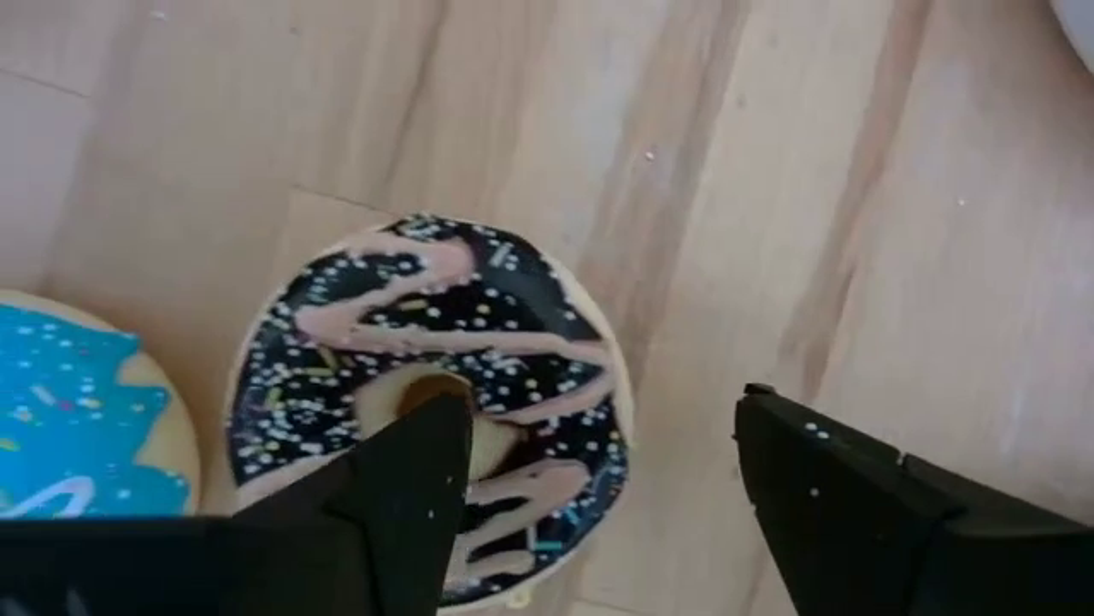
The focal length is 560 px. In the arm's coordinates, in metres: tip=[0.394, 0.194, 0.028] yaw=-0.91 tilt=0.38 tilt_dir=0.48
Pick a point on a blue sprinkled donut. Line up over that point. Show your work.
Blue sprinkled donut: pixel (69, 435)
Spot straight below the gripper: (604, 406)
Offset right in the picture ≈ -0.098 m
Offset up in the picture ≈ -0.004 m
Picture right, in the arm's axes = (cos(yaw), sin(yaw)) = (cos(-0.91), sin(-0.91)) = (0.614, -0.790)
Picture up, in the arm's axes = (-sin(yaw), cos(yaw)) = (0.790, 0.614)
Move = offset right · picture right + offset up · picture up = -0.098 · (0.614, -0.790) + (-0.004) · (0.790, 0.614) = (-0.063, 0.075) m
Target = tip + move = (0.394, 0.194) + (-0.063, 0.075) = (0.331, 0.269) m
Length of the move = √((-0.063)² + 0.075²) = 0.098 m
Lined up already (within 0.02 m)? 0.098 ≥ 0.02, so no
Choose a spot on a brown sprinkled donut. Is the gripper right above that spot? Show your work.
Brown sprinkled donut: pixel (488, 317)
Spot straight below the gripper: (604, 406)
Offset right in the picture ≈ -0.023 m
Offset up in the picture ≈ 0.018 m
Picture right, in the arm's axes = (cos(yaw), sin(yaw)) = (cos(-0.91), sin(-0.91)) = (0.614, -0.790)
Picture up, in the arm's axes = (-sin(yaw), cos(yaw)) = (0.790, 0.614)
Move = offset right · picture right + offset up · picture up = -0.023 · (0.614, -0.790) + 0.018 · (0.790, 0.614) = (0.000, 0.029) m
Target = tip + move = (0.394, 0.194) + (0.000, 0.029) = (0.394, 0.223) m
Length of the move = √(0.000² + 0.029²) = 0.029 m
Lined up (within 0.02 m)? 0.029 ≥ 0.02, so no
